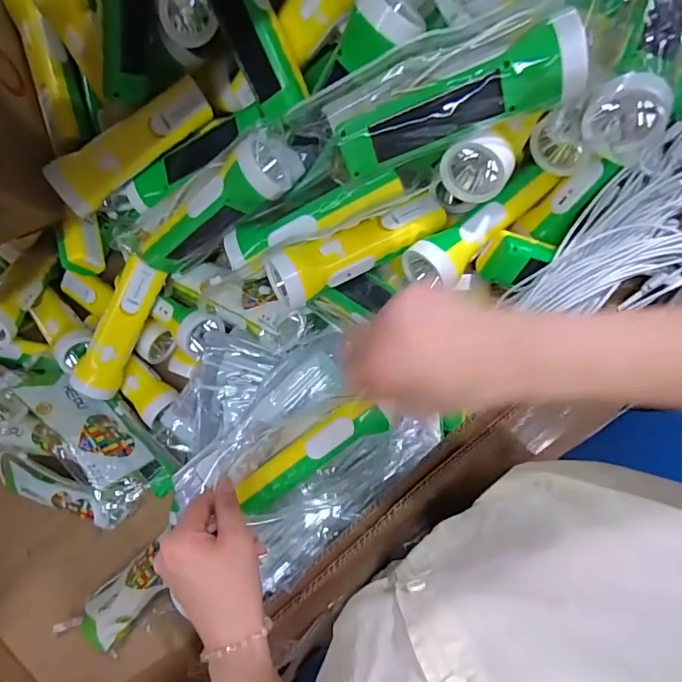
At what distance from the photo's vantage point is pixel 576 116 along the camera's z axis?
0.389 metres

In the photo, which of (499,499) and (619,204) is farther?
(619,204)

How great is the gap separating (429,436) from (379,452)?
54 millimetres

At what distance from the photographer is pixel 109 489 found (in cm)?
45.9

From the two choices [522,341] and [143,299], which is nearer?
[522,341]

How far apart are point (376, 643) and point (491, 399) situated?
15.6 centimetres

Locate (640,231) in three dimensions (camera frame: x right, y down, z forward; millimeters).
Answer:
(243, -84, 411)

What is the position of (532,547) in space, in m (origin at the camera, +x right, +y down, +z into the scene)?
(0.102, 0.113, 0.244)

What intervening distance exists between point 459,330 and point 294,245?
0.188 metres

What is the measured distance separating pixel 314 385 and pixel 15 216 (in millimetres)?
329

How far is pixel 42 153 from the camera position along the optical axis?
46.3 centimetres

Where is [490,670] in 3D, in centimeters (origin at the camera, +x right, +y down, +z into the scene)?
(6.4, 14.4, 18.9)

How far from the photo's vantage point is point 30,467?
1.692ft

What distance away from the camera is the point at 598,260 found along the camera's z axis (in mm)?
408

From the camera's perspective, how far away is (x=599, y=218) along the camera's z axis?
1.397ft

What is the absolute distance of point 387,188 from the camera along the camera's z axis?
1.326 ft

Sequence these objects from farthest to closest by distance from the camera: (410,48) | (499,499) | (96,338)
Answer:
1. (96,338)
2. (410,48)
3. (499,499)

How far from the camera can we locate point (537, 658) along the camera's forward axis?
181mm

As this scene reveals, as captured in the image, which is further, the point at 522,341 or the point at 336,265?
the point at 336,265

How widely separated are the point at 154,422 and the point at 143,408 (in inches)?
1.01

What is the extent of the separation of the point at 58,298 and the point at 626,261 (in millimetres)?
597

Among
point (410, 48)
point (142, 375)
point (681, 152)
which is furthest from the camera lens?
point (142, 375)

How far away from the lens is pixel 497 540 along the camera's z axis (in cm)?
27.2
